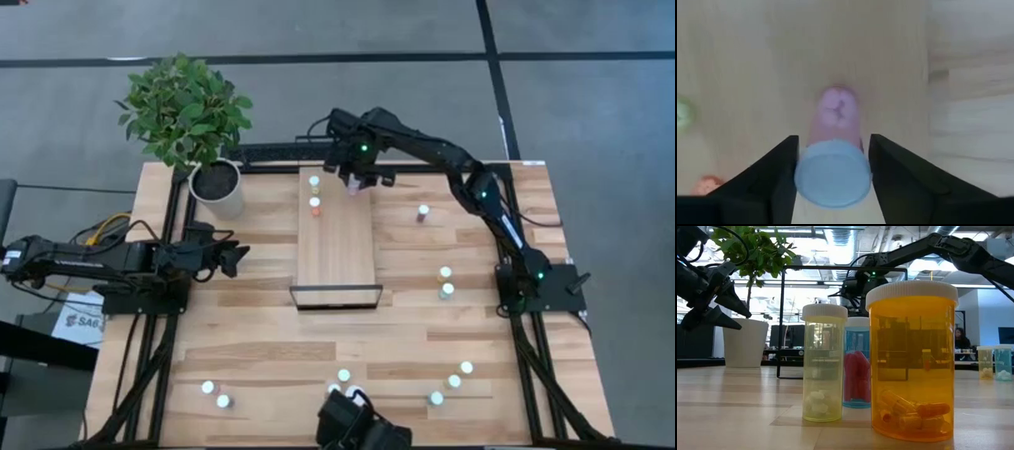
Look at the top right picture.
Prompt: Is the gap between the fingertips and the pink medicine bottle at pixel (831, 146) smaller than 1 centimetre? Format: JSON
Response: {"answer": false}

